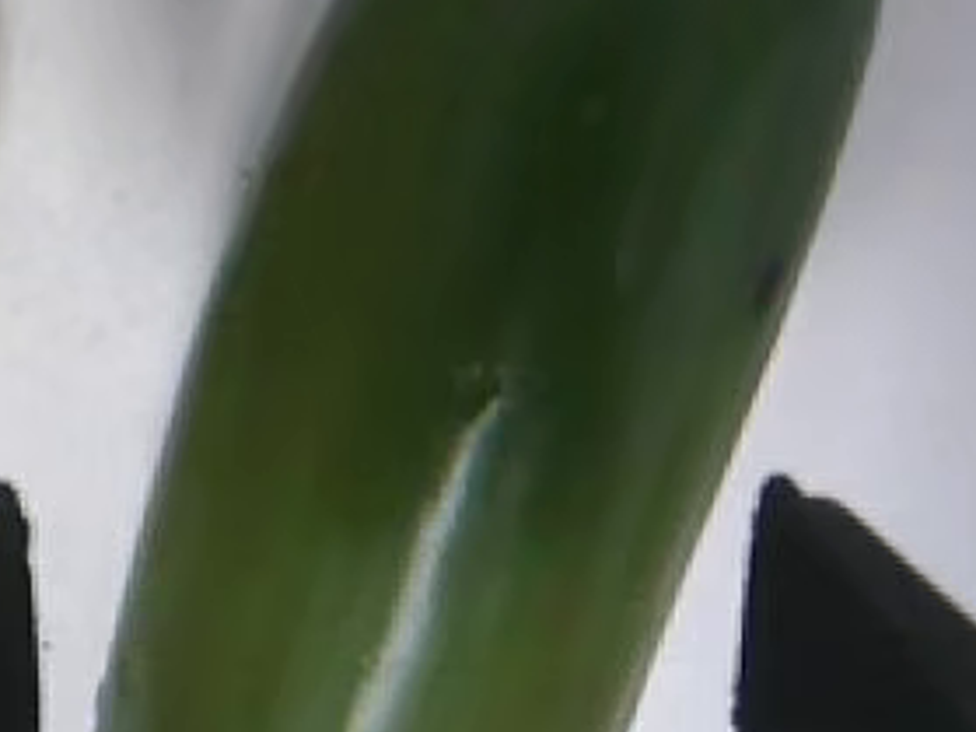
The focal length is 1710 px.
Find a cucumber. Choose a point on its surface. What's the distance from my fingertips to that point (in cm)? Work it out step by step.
Where the fingertips would meet: pixel (383, 601), depth ≈ 12.1 cm
Cucumber: pixel (512, 260), depth ≈ 13.3 cm
Ahead = object depth - fingertip depth = 13.3 - 12.1 = 1.2 cm
Right of the fingertips ≈ 1.0 cm
Down from the fingertips ≈ -2.4 cm
Straight-line distance = √(ahead² + right² + down²) = √(1.2² + 1.0² + (-2.4)²) = 2.9 cm
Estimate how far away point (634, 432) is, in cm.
13.9
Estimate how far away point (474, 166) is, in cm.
13.2
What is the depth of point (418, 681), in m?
0.14
